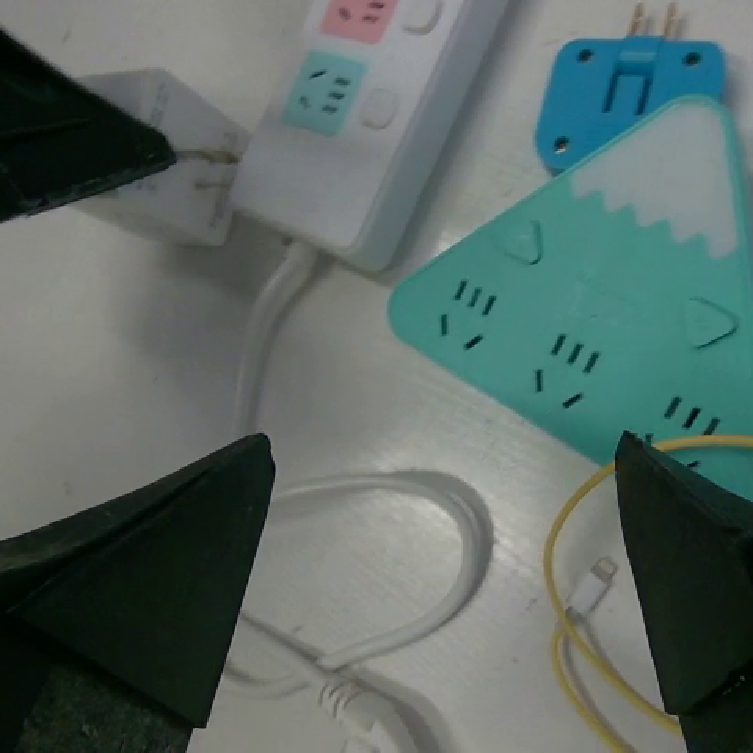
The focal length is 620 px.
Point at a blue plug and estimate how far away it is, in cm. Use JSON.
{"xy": [609, 82], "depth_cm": 23.0}
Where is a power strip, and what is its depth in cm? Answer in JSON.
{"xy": [350, 134], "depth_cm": 25.5}
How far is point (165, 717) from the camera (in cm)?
9.7
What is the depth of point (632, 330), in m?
0.194
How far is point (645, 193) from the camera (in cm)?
19.1
